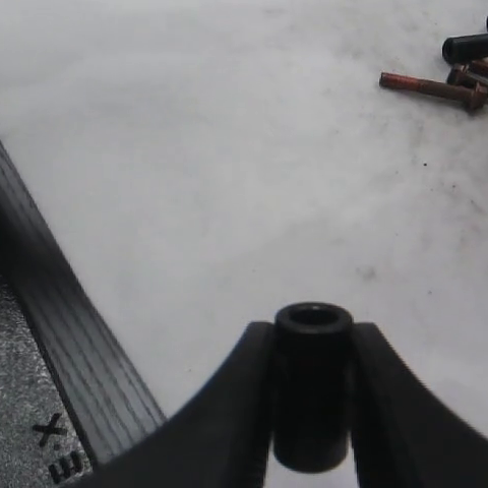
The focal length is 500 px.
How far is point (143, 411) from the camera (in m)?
0.22
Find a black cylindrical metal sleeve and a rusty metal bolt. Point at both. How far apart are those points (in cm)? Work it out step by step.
Black cylindrical metal sleeve: at (463, 50), depth: about 37.4 cm
Rusty metal bolt: at (474, 99), depth: about 34.9 cm
Difference in the image plane: about 4.2 cm
Depth difference = 37.4 - 34.9 = 2.5 cm
Total distance = sqrt(difference in the image plane^2 + depth difference^2) = sqrt(4.2^2 + 2.5^2) = 4.9 cm
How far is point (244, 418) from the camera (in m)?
0.08
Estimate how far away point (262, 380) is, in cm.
9.2
